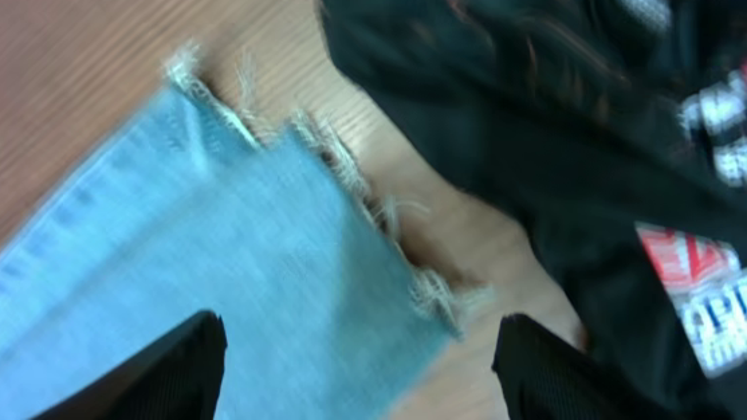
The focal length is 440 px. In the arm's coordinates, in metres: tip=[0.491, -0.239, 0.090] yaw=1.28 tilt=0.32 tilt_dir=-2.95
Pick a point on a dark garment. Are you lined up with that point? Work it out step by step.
Dark garment: at (534, 93)
Where the gripper would land: (393, 229)
Offset right in the picture ~ 0.050 m
Offset up in the picture ~ 0.056 m
Picture right, in the arm's axes = (cos(yaw), sin(yaw)) = (cos(1.28), sin(1.28)) = (0.287, 0.958)
Picture up, in the arm's axes = (-sin(yaw), cos(yaw)) = (-0.958, 0.287)
Move = offset right * picture right + offset up * picture up = 0.050 * (0.287, 0.958) + 0.056 * (-0.958, 0.287) = (-0.039, 0.064) m
Target = tip + move = (0.491, -0.239) + (-0.039, 0.064) = (0.452, -0.175) m
Distance to move = sqrt((-0.039)**2 + 0.064**2) = 0.075 m
Lined up (within 0.02 m)? 0.075 >= 0.02, so no
